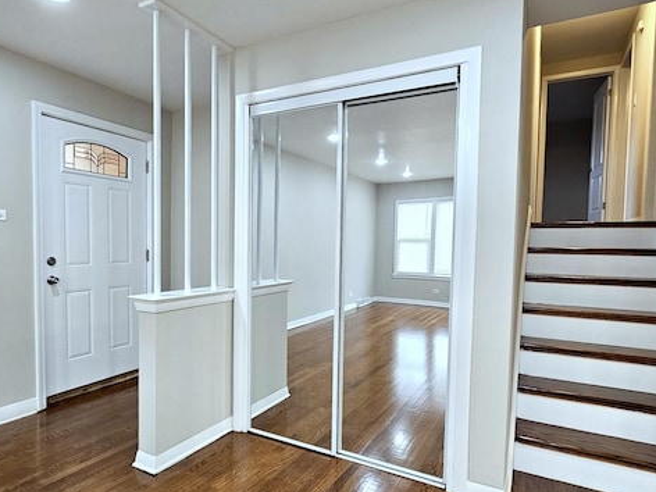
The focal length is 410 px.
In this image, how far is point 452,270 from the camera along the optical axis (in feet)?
6.77

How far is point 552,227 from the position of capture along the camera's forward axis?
351cm

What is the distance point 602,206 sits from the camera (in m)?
4.84

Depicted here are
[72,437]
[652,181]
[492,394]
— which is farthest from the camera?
[652,181]

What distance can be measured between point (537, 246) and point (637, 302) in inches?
34.9

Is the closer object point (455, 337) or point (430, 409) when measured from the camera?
point (455, 337)

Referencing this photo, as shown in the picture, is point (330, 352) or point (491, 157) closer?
point (491, 157)

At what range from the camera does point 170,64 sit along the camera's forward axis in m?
2.93

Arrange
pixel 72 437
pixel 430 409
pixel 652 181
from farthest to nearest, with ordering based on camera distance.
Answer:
pixel 652 181 → pixel 430 409 → pixel 72 437

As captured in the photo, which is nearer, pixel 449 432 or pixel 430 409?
pixel 449 432

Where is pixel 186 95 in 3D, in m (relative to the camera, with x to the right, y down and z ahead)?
(-0.82, -0.87, 2.39)

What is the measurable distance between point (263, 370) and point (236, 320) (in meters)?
0.43

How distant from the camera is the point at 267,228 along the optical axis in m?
2.88

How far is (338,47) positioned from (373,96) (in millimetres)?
348

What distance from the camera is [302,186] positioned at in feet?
10.0

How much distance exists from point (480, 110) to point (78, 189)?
2.92m

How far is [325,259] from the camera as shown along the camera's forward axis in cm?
261

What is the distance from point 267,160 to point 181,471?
1.97 metres

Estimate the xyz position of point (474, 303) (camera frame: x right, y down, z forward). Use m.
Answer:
(0.70, 0.28, 1.99)

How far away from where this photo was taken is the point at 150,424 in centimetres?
212

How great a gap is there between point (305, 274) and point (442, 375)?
1.53 metres

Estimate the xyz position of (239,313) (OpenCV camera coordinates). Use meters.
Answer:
(-0.58, 0.45, 2.65)

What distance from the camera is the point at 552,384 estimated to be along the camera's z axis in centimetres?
241
